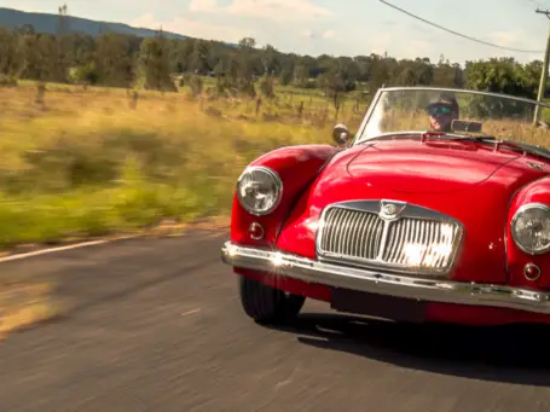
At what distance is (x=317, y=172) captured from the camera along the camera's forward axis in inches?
191

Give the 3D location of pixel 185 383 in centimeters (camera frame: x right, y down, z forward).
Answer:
(-40, 79, 388)

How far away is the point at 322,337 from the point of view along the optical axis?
4.88m

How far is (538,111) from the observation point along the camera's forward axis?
19.9 ft

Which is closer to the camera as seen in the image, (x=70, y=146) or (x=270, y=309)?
(x=270, y=309)

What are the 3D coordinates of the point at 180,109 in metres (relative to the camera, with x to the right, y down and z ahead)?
(-2.62, -2.69, 24.25)

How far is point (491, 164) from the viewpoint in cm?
490

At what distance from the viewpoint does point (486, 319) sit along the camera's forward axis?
419 centimetres

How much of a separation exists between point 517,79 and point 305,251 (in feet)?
221

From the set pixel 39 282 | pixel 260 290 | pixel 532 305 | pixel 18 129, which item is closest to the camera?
pixel 532 305

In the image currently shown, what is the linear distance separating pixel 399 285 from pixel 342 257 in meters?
0.33

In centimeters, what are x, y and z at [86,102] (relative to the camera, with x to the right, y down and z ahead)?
(-548, -302, 2521)

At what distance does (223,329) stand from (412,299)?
124 centimetres

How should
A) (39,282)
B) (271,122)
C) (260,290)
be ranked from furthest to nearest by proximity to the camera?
(271,122) > (39,282) > (260,290)

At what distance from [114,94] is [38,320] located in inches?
1045

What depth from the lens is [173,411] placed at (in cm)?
351

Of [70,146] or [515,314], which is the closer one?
[515,314]

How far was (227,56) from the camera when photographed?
5164 cm

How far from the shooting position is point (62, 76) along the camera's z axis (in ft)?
120

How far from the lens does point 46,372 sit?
386 centimetres

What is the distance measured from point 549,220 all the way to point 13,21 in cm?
2879

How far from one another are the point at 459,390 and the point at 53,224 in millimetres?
5133

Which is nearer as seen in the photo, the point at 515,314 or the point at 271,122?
the point at 515,314
